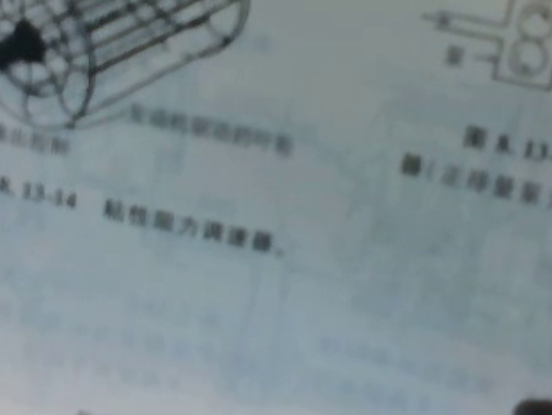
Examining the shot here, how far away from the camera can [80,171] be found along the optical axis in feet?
0.43

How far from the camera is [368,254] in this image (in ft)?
0.42

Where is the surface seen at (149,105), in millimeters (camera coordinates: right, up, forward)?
(-15, 12, 129)

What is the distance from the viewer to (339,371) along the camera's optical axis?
0.13m

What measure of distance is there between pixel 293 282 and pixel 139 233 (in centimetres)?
2.0

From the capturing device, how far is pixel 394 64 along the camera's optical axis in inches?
4.80

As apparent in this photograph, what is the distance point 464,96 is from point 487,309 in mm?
25

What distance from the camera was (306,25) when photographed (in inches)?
4.85

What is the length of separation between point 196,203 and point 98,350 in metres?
0.02

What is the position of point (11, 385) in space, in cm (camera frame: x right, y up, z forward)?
(-3.4, -2.3, 14.1)

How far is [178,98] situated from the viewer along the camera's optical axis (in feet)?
0.42

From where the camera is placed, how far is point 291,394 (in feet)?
0.44

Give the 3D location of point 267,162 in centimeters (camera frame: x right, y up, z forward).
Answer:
(-0.1, 0.5, 12.7)

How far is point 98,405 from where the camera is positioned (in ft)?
0.46

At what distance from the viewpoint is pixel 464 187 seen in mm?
123

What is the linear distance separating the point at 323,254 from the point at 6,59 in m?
0.04

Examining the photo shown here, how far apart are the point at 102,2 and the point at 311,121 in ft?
0.09
